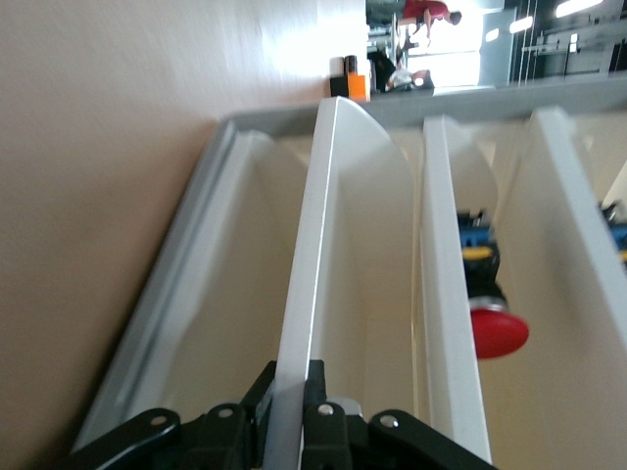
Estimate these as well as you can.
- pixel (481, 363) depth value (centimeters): 26
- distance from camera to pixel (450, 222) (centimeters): 19
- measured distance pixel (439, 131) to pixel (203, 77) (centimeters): 16
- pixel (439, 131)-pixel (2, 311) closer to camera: pixel (2, 311)
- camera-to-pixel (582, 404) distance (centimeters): 17
